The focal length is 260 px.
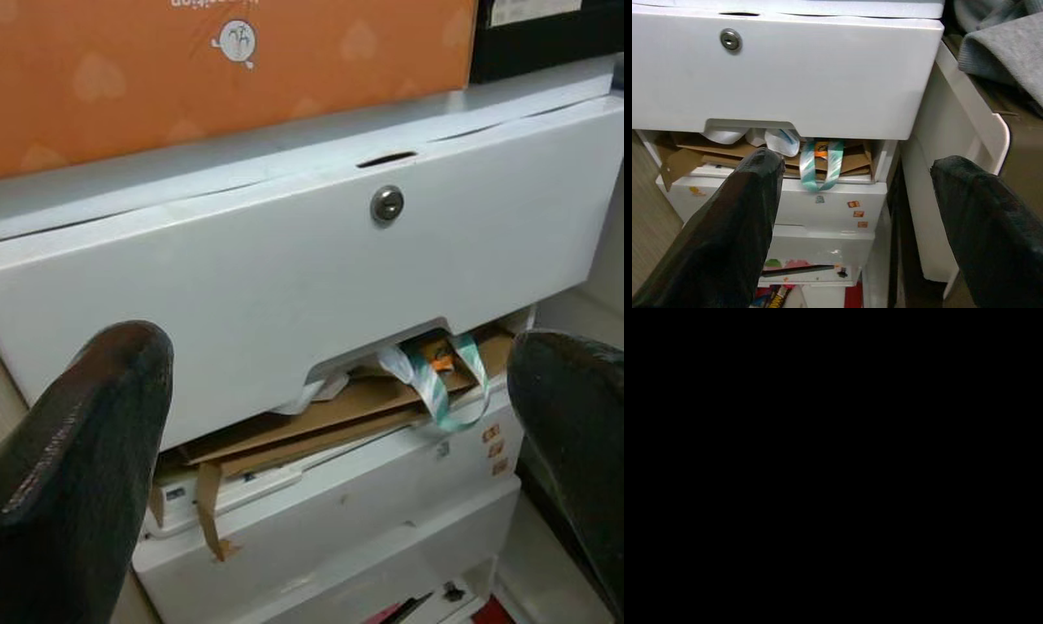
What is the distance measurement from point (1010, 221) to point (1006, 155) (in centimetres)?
12.6

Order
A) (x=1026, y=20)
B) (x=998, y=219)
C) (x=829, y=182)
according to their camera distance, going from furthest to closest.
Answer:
(x=829, y=182), (x=1026, y=20), (x=998, y=219)

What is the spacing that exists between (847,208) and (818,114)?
228 mm

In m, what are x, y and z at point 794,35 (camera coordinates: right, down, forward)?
(-0.041, -0.112, 0.251)

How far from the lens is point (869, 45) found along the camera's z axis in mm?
260

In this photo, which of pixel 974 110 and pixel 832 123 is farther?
pixel 832 123

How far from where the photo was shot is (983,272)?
0.228 feet

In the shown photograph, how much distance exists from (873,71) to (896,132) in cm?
9.4

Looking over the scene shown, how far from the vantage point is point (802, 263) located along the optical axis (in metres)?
0.683

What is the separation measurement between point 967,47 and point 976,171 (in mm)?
154

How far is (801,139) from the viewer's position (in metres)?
0.389

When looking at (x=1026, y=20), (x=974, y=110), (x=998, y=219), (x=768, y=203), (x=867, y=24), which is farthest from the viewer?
(x=867, y=24)

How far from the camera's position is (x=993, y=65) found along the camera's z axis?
0.192 m

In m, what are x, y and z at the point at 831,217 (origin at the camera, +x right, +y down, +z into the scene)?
(-0.011, 0.126, 0.506)

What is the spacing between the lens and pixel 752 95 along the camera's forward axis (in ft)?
0.971

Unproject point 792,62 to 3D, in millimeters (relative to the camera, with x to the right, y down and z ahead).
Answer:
(-46, -92, 269)

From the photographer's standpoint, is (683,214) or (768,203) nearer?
(768,203)

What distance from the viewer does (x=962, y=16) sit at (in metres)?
0.270

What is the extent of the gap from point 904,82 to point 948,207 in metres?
0.226

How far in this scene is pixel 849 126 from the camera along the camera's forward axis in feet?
1.090

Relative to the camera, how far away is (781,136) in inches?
14.33

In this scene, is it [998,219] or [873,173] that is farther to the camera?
[873,173]

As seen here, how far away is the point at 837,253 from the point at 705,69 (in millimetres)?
491
